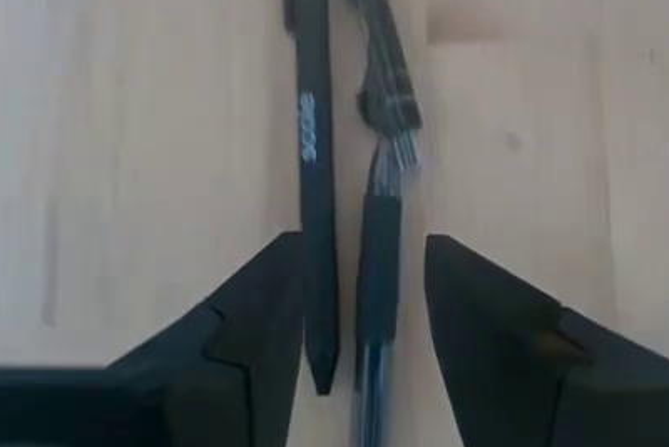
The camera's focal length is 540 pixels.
Operator: how far from the pen at pixel (306, 22) are the gripper tips right now
Roughly is fine. Answer in a sentence.
Robot: Distance is 8 centimetres.
